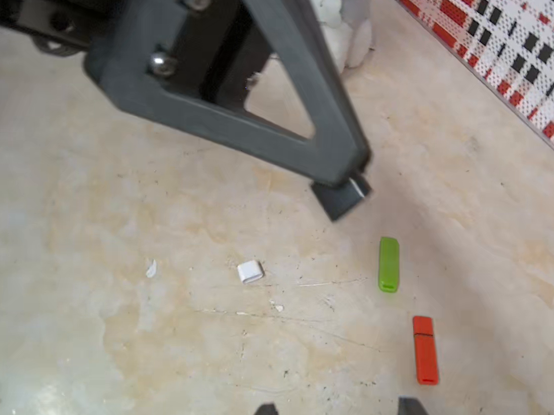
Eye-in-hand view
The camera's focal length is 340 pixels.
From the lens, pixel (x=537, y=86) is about 0.50 metres away.
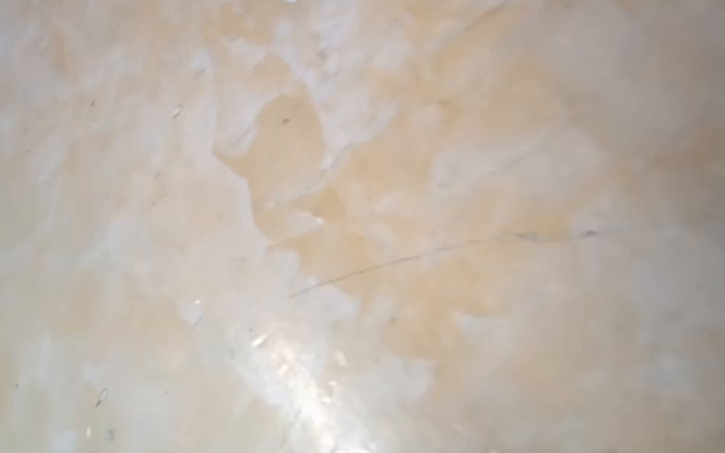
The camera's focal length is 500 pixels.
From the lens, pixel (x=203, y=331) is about 0.12 metres away.
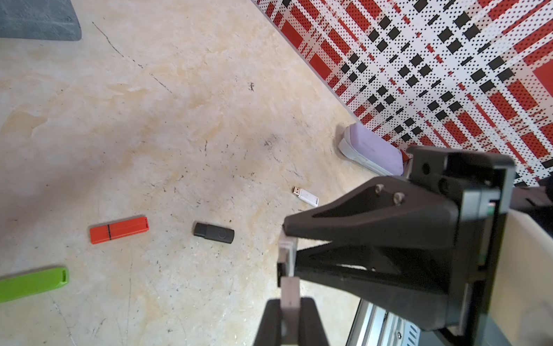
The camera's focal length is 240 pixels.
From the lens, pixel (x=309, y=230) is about 0.12 metres away.
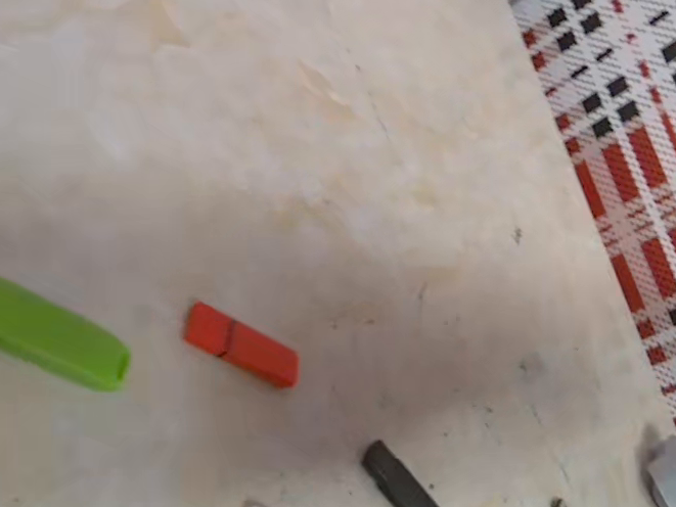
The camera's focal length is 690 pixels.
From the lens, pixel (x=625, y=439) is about 0.57 metres away.
